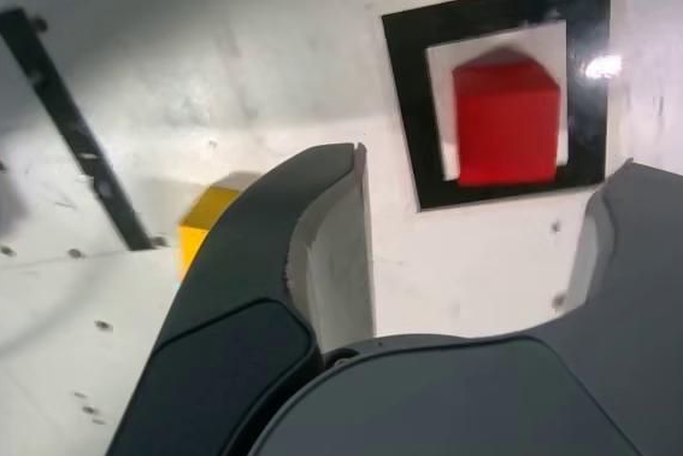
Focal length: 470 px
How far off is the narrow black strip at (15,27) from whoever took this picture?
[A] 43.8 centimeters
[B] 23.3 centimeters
B
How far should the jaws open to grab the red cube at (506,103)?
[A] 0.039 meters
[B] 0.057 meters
A
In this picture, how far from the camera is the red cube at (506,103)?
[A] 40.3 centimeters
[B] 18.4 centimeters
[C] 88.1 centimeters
B
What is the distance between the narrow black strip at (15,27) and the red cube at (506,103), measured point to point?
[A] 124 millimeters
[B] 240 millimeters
B
